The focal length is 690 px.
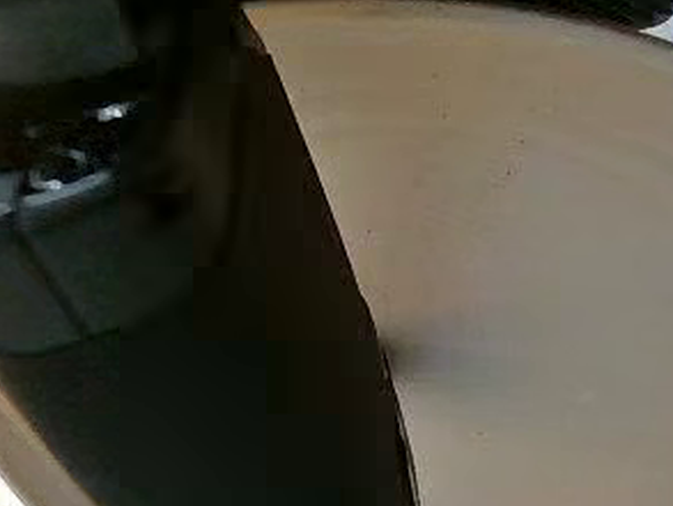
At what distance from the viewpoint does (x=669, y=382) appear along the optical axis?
0.400 feet

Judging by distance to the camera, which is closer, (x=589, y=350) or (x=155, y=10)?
(x=155, y=10)

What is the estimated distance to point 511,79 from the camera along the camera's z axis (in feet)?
0.282

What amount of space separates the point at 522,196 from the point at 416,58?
3.0cm

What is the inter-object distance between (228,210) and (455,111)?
0.042 m

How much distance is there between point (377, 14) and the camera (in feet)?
0.268

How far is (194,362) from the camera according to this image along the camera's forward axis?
0.231 ft

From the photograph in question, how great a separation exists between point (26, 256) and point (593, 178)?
74 mm

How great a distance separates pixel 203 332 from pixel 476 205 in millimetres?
57

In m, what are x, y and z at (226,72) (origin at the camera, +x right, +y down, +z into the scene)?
(-0.009, -0.015, 0.063)

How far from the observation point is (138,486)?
8.0cm

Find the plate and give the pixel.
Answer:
[644,422]

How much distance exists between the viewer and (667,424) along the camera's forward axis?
12.7 centimetres

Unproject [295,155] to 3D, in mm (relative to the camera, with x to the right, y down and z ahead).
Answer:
(-4, -10, 74)

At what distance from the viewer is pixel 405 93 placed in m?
0.095

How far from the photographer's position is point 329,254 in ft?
0.264

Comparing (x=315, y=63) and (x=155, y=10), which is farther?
(x=315, y=63)
